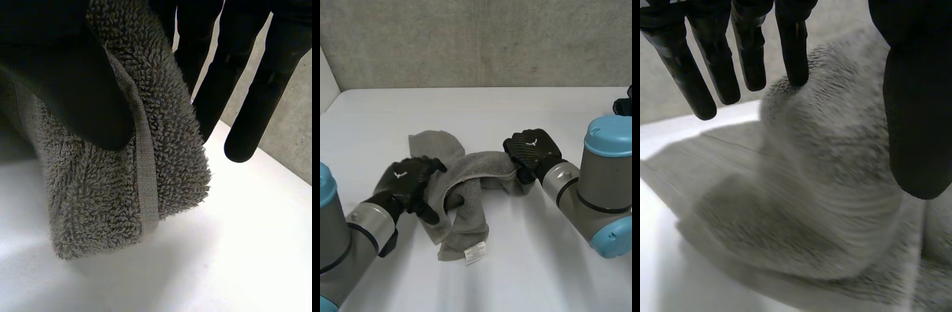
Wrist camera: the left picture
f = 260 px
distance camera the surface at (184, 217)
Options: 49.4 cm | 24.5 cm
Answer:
24.5 cm
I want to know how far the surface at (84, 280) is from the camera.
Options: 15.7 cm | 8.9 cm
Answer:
15.7 cm
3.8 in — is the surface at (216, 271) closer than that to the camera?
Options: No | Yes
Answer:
No
